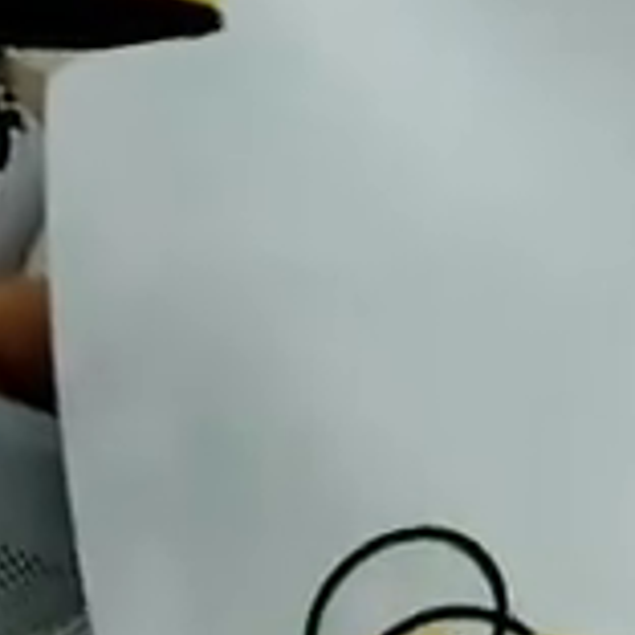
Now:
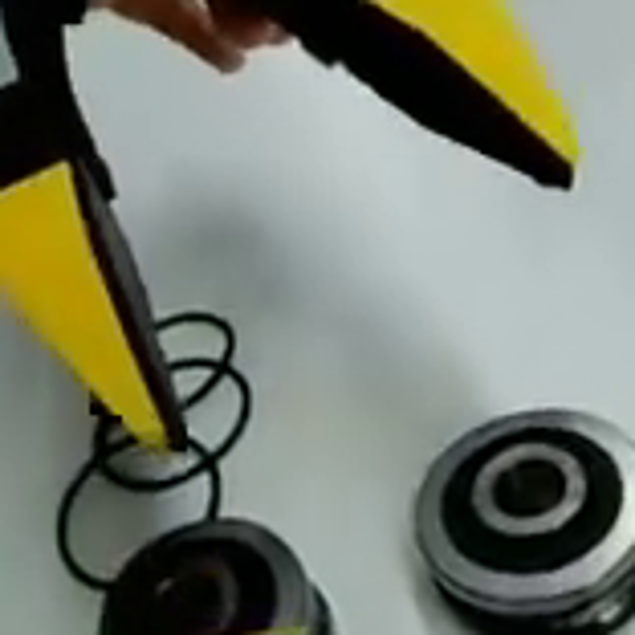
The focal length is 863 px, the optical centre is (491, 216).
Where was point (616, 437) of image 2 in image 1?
out of view
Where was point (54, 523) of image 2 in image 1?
out of view
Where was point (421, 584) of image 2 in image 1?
out of view
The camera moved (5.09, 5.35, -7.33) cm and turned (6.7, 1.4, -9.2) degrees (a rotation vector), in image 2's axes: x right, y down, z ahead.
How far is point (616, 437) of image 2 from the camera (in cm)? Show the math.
Match in image 1: out of view, so can't triangulate
Depth by eye ≈ 14.8 cm
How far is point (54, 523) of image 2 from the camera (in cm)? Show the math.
Match in image 1: out of view, so can't triangulate
Depth by eye ≈ 17.8 cm
